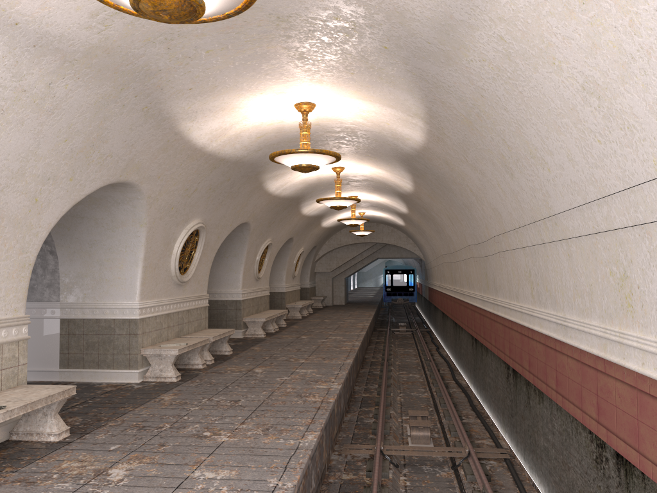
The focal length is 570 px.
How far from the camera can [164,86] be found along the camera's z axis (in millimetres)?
6158

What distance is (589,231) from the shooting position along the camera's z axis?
451cm

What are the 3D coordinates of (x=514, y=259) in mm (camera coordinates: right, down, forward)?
(2448, 173, 7474)

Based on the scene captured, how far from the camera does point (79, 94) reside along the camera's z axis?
17.6ft

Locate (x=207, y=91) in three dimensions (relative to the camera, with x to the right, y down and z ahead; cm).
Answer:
(-143, -183, 673)

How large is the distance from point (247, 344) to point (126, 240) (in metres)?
5.34

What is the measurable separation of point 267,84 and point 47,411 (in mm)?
4396

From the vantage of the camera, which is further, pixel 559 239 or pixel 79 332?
pixel 79 332

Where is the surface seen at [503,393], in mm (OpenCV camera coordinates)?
(2864, 2393, 9286)

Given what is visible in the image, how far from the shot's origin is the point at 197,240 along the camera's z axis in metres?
10.8

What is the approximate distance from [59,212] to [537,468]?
255 inches

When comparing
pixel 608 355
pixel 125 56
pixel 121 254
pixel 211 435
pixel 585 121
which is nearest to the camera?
pixel 585 121

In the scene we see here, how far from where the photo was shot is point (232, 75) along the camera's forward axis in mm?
6519

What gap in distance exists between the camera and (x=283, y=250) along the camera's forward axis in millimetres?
20341

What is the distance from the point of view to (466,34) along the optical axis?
4.26 m

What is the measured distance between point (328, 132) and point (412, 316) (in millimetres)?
23080

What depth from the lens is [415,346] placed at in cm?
2123

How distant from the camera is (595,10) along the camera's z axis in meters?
2.88

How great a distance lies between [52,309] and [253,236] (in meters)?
6.21

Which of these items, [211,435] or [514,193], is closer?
[211,435]

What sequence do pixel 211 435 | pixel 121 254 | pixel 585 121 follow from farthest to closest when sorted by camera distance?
pixel 121 254 > pixel 211 435 > pixel 585 121

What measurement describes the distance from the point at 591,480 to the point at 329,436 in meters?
2.88
